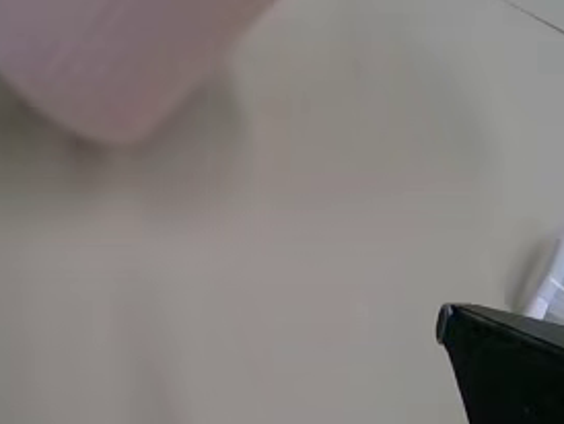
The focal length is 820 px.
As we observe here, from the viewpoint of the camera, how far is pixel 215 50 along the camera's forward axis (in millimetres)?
246

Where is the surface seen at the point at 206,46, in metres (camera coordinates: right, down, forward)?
(-0.023, -0.048, 0.242)

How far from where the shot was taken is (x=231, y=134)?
307 millimetres

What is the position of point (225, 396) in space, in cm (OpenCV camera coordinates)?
(-1.7, 5.4, 23.7)

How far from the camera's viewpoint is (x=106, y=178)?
0.287m

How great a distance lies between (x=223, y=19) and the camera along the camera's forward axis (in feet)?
0.775

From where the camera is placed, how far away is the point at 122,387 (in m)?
0.236

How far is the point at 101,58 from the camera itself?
0.235m

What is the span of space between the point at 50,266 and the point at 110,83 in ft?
0.215

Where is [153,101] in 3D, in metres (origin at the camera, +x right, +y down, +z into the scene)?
(-0.040, -0.034, 0.251)

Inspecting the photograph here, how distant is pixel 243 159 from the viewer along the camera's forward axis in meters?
0.300

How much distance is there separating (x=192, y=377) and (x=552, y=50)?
224 millimetres

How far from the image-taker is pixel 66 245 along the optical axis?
0.877 feet

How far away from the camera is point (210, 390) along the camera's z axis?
23.8cm
